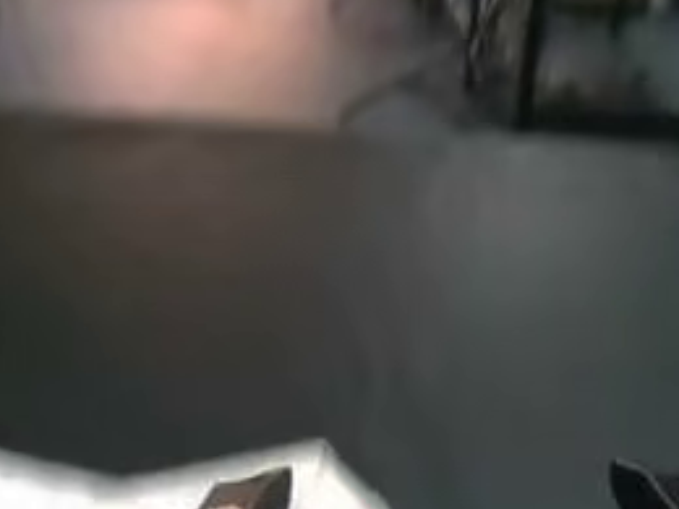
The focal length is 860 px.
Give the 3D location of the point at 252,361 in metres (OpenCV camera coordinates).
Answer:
(-0.038, 0.047, 0.382)

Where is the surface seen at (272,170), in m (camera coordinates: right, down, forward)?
(-0.039, -0.050, 0.525)

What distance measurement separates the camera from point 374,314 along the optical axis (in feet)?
1.347

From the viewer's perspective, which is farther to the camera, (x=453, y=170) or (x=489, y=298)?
(x=453, y=170)

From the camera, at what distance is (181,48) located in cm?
299.8

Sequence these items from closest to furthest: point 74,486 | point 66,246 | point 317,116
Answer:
point 74,486
point 66,246
point 317,116

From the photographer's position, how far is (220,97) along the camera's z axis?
2.649m

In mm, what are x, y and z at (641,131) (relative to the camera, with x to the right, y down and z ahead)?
(874, -354, 2428)

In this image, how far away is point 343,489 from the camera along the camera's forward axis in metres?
0.319

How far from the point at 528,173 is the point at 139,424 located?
290 millimetres

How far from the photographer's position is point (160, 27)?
3164mm

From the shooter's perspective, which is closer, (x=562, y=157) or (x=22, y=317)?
(x=22, y=317)

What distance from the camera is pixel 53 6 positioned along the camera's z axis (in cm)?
331.1

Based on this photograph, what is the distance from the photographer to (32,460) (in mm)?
335

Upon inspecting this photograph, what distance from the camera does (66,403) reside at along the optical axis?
1.185 feet

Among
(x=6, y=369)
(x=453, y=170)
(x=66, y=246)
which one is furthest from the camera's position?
(x=453, y=170)

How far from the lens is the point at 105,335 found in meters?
0.398

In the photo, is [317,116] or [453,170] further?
[317,116]

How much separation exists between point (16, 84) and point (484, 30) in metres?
1.431

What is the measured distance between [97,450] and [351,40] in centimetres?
285.8

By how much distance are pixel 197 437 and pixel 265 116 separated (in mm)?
2250

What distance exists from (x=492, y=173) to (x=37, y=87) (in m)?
2.437

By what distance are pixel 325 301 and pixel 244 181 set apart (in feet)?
0.417
